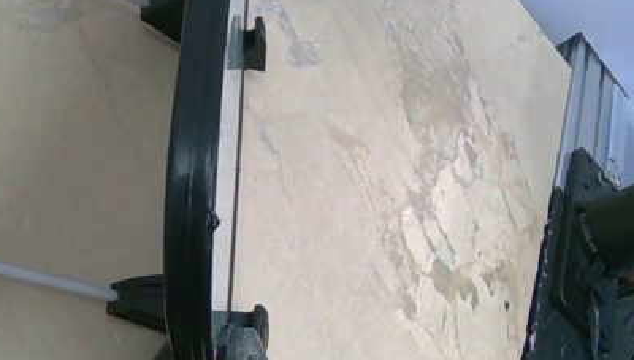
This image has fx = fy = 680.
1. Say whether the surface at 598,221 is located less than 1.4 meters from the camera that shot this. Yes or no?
Yes.
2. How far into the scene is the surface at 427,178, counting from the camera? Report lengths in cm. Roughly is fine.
Its depth is about 48 centimeters.
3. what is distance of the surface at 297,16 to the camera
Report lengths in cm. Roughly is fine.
Estimated at 45 centimeters.
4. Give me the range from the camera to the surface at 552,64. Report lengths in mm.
The depth is 727 millimeters.
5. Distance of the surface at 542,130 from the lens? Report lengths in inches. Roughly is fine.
Depth: 25 inches.
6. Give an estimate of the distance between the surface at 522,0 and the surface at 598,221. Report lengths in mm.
They're about 325 millimeters apart.
